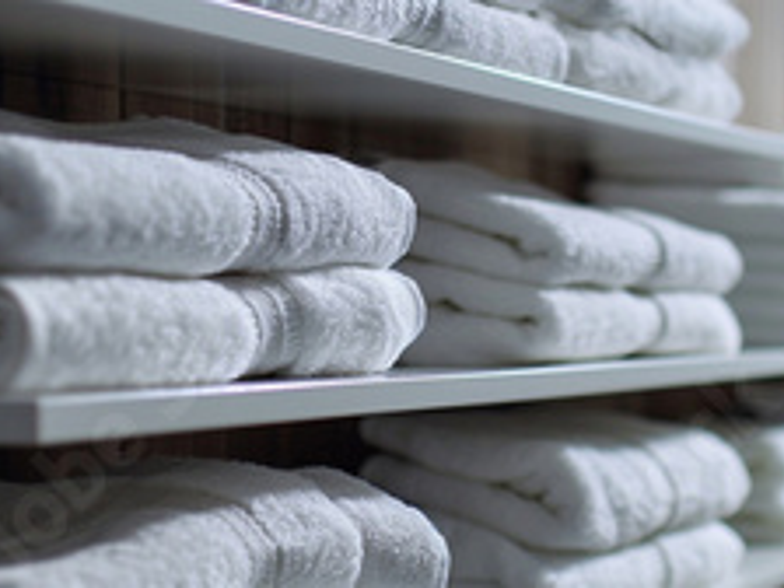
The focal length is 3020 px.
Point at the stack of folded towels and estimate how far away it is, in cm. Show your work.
Position in the image: (558, 274)
Edges: (411, 250), (733, 313)
Span in the image = sqrt((733 - 411)^2 + (313 - 250)^2) = 328 px
True span: about 27.8 cm
Distance = focal length * true span / span in the image = 3020 * 27.8 / 328 = 256.0 cm
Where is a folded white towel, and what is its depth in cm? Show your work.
Position in the image: (558, 474)
Edges: (365, 463), (747, 488)
Span in the image = sqrt((747 - 365)^2 + (488 - 463)^2) = 383 px
True span: about 33.5 cm
Distance = focal length * true span / span in the image = 3020 * 33.5 / 383 = 264.2 cm
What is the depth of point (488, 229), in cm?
255.1
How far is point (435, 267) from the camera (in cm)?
256.8
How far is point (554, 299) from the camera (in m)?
2.551
